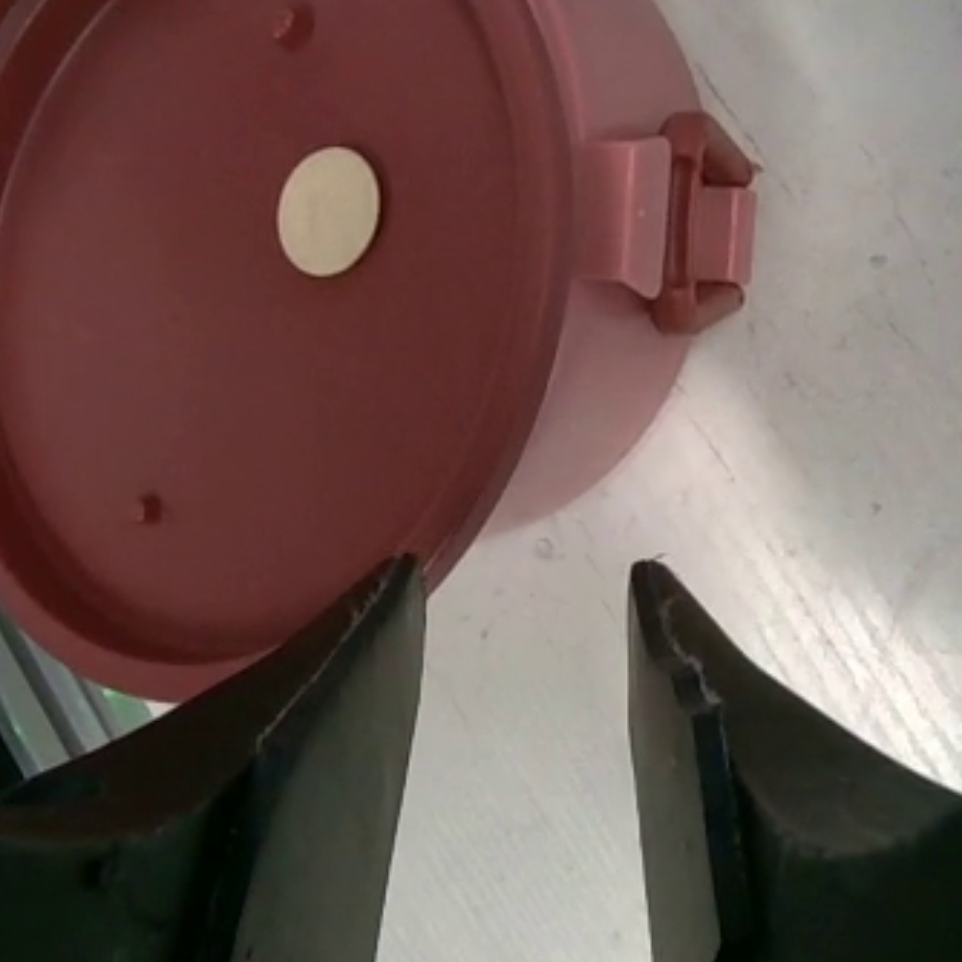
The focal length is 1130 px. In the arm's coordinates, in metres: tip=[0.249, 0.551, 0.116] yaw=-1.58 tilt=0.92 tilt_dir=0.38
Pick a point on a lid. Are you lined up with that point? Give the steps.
Lid: pixel (246, 263)
Spot straight below the gripper: (742, 518)
Gap right in the picture ≈ -0.063 m
Gap up in the picture ≈ 0.046 m
Picture right, in the arm's axes = (cos(yaw), sin(yaw)) = (cos(-1.58), sin(-1.58)) = (-0.009, -1.000)
Picture up, in the arm's axes = (-sin(yaw), cos(yaw)) = (1.000, -0.009)
Move = gap right * picture right + gap up * picture up = -0.063 * (-0.009, -1.000) + 0.046 * (1.000, -0.009) = (0.047, 0.063) m
Goal = tip + move = (0.249, 0.551) + (0.047, 0.063) = (0.296, 0.614) m
Length of the move = sqrt(0.047^2 + 0.063^2) = 0.079 m
Lined up (within 0.02 m)? 0.079 >= 0.02, so no
